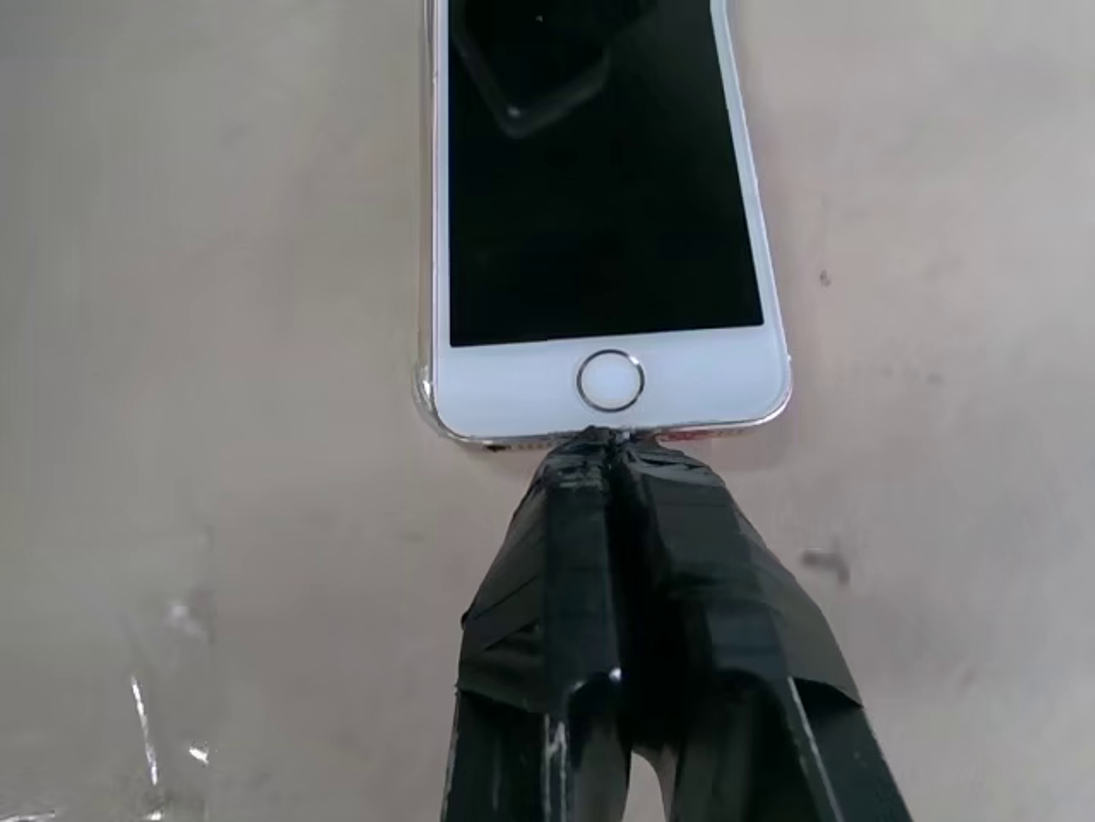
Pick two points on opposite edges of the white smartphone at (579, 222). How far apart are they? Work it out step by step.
Real size ≈ 6.1 cm
Edge pixels: (430, 222), (762, 222)
Size in pixels = 762 − 430 = 332 px
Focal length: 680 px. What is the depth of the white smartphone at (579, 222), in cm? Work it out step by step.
Distance from the camera = focal length × real size ÷ size in pixels = 680 × 6.1 ÷ 332 = 12.5 cm
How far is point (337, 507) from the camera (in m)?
0.12
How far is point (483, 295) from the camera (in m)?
0.12
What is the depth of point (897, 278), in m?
0.12
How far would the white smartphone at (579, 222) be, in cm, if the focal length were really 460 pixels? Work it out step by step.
Distance from the camera = focal length × real size ÷ size in pixels = 460 × 6.1 ÷ 332 = 8.5 cm
